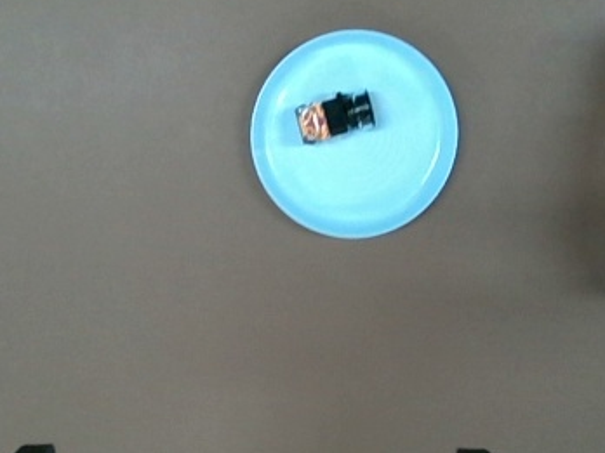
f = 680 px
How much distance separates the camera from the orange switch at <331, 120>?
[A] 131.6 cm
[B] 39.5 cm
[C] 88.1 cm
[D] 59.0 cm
[D] 59.0 cm
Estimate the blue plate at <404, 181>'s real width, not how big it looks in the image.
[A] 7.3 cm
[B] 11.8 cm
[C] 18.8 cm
[C] 18.8 cm
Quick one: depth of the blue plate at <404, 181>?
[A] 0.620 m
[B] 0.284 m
[A] 0.620 m
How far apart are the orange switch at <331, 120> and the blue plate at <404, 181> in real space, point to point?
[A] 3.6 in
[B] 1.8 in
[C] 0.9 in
[A] 3.6 in
